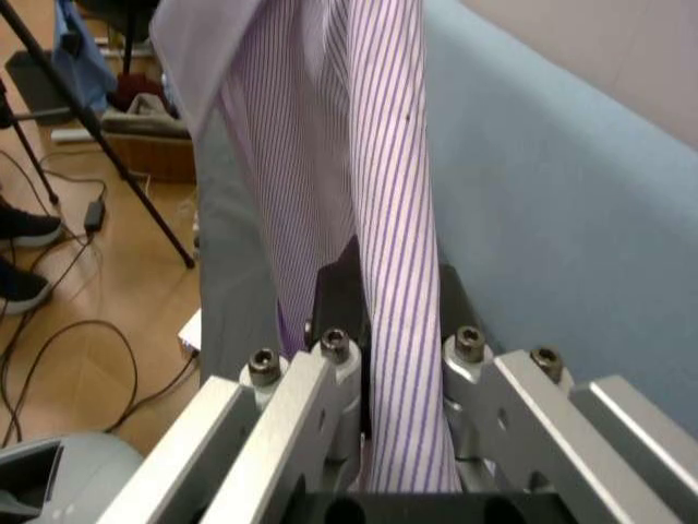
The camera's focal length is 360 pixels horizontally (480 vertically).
- Guess how far point [376, 159] is from the lens. Tell me briefly.
- It's about 0.114 metres away.
